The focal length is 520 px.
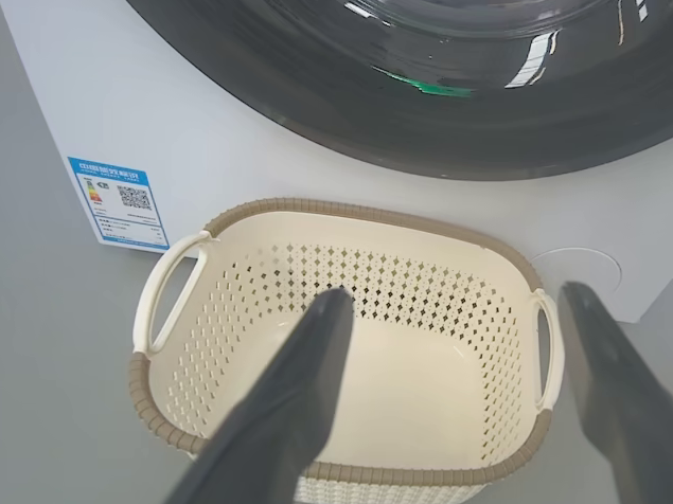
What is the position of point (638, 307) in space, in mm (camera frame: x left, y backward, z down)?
(-313, -497, 63)

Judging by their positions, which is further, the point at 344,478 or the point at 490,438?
the point at 490,438

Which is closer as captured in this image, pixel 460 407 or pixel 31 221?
pixel 460 407

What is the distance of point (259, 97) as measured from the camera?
0.354 meters

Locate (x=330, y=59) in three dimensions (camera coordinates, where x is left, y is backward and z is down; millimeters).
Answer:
(4, -329, -120)

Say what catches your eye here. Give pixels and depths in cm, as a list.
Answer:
- blue label [120, 202]: 50.8 cm
- basket [418, 387]: 49.5 cm
- white washing machine [110, 123]: 43.8 cm

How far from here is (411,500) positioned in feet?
1.177

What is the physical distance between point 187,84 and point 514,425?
34.3 centimetres

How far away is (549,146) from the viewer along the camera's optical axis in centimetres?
32.4

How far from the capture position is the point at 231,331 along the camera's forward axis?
496mm

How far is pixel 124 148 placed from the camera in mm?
455

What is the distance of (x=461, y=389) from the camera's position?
49.1 centimetres

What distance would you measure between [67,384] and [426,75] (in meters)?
0.390

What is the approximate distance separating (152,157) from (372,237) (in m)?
0.187

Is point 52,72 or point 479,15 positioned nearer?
point 479,15

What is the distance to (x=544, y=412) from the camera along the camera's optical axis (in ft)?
1.127

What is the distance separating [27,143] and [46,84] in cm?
27.1

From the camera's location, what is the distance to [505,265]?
0.433 metres
